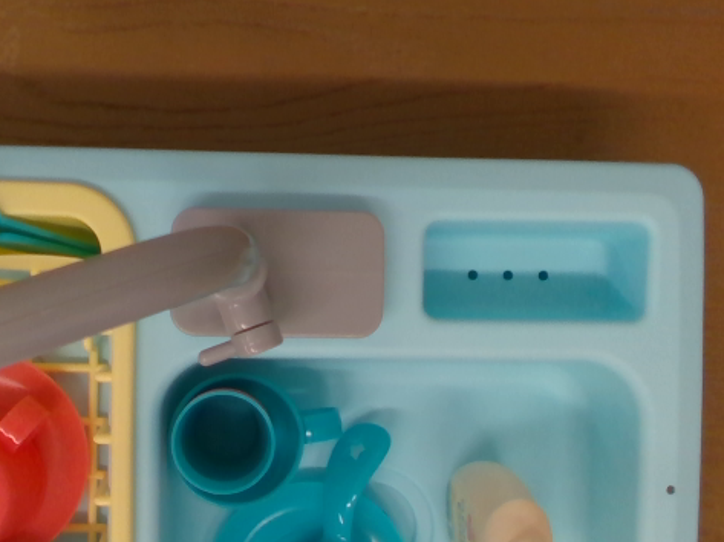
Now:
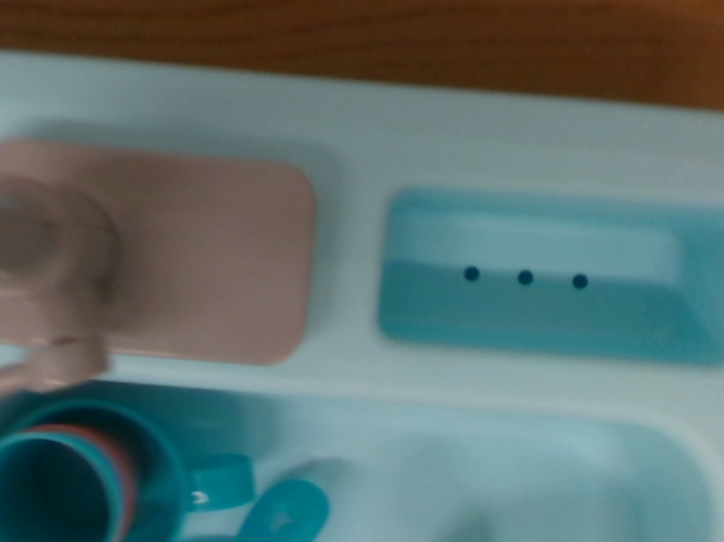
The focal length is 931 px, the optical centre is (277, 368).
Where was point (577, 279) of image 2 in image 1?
[541, 274]
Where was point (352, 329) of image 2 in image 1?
[409, 313]
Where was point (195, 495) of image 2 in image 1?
[307, 433]
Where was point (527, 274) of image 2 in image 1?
[508, 273]
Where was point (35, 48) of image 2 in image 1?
[149, 139]
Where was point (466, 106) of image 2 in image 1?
[469, 170]
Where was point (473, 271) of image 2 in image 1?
[473, 273]
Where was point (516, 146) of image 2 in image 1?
[501, 192]
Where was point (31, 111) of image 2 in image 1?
[198, 190]
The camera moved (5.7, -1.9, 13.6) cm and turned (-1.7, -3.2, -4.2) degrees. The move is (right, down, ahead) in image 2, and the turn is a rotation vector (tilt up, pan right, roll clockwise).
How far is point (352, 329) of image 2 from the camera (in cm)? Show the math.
Match in image 1: (409, 313)
Lens distortion: small
Without the rotation = (409, 313) rotated by (1.7, 3.2, 4.2) degrees = (468, 296)
Shift in x = 468 − 352 = 116 px
Pixels from centre = 468 − 277 = 191 px
Depth = (focal length × move right − pixels from centre × move ahead) / shift = (931 × 5.7 − 191 × 13.6) / 116 = (5306.7 − 2597.6) / 116 = 2709.1 / 116 = 23.4 cm
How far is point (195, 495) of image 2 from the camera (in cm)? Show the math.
Match in image 1: (307, 433)
Lens distortion: small
Without the rotation = (307, 433) rotated by (1.7, 3.2, 4.2) degrees = (355, 409)
Shift in x = 355 − 195 = 160 px
Pixels from centre = 355 − 277 = 78 px
Depth = (focal length × move right − pixels from centre × move ahead) / shift = (931 × 5.7 − 78 × 13.6) / 160 = (5306.7 − 1060.8) / 160 = 4245.9 / 160 = 26.5 cm
